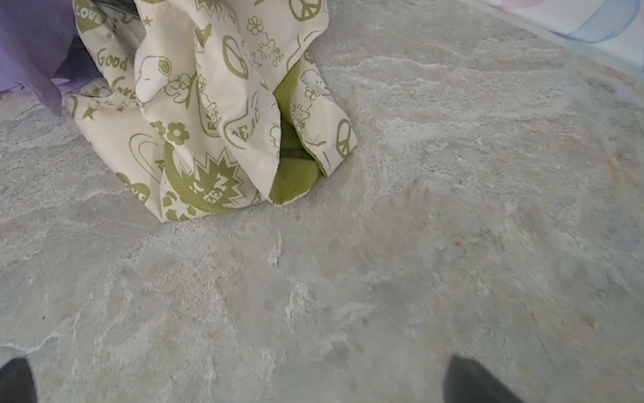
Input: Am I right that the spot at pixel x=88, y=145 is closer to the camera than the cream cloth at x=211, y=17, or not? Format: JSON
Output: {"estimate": false}
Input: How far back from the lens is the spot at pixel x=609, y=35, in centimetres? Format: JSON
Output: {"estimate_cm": 45.8}
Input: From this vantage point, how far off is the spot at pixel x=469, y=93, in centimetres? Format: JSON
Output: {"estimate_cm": 42.1}
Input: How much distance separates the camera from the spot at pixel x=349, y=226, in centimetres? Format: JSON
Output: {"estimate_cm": 36.4}
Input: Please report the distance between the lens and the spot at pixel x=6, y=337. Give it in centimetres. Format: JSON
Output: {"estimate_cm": 30.7}
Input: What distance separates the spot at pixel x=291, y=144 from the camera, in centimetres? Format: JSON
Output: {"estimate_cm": 37.5}
